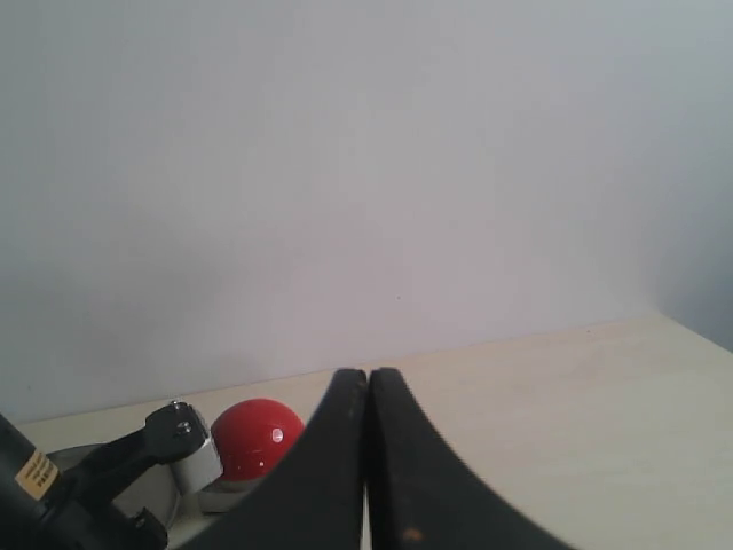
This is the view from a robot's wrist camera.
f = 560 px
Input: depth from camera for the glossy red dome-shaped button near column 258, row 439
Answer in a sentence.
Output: The scene depth at the glossy red dome-shaped button near column 258, row 439 is 47.3 cm.
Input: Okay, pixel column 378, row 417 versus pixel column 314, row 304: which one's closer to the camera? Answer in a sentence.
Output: Weighing pixel column 378, row 417 against pixel column 314, row 304 for camera distance, the nearer is pixel column 378, row 417.
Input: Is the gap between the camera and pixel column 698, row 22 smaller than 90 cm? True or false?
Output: true
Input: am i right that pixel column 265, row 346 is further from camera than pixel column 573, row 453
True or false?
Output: true
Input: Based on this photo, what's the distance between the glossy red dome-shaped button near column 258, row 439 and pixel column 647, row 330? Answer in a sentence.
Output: The estimated distance from pixel column 647, row 330 to the glossy red dome-shaped button near column 258, row 439 is 48.7 cm.
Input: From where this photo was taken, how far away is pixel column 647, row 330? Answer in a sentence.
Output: Pixel column 647, row 330 appears at a camera distance of 69.0 cm.
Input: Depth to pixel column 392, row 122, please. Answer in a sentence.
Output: The distance between the lens and pixel column 392, row 122 is 60.7 cm.
